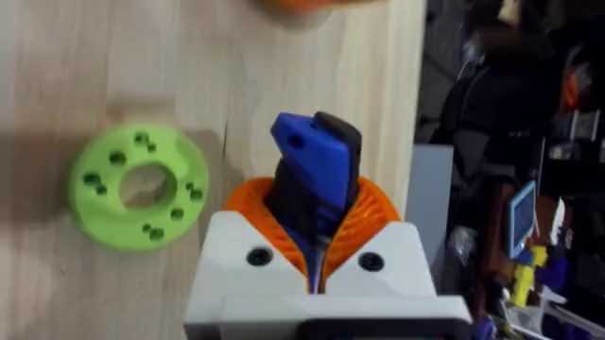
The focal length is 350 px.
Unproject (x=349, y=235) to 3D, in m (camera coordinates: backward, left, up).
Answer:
(-0.156, -0.019, -0.032)

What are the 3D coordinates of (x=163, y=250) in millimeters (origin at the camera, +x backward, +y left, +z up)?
(-263, 109, -65)

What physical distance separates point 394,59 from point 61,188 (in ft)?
1.298

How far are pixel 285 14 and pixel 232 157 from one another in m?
0.145

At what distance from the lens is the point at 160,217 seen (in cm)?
23.7

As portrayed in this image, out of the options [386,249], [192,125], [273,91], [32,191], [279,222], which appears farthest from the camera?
[273,91]

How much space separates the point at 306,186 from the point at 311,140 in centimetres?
2.3

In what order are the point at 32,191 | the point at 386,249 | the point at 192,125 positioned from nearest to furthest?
the point at 386,249 < the point at 32,191 < the point at 192,125

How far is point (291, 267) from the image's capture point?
13.3 cm

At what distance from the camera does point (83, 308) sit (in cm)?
23.0

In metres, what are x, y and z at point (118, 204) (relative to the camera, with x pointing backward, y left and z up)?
(-0.219, 0.119, -0.025)

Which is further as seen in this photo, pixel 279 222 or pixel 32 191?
pixel 32 191

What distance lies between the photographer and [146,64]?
0.801 feet

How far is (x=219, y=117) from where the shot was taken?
287 millimetres

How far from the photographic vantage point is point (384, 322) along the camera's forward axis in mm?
104

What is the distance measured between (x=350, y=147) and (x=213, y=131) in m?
0.157

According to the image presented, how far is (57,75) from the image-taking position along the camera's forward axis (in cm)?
20.8

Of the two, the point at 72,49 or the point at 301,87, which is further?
the point at 301,87

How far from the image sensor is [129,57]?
235 mm

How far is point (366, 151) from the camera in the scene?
0.434 meters

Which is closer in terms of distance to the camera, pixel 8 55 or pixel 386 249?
pixel 386 249

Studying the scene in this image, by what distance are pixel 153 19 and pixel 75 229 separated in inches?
6.01

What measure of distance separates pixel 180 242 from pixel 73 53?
0.150m
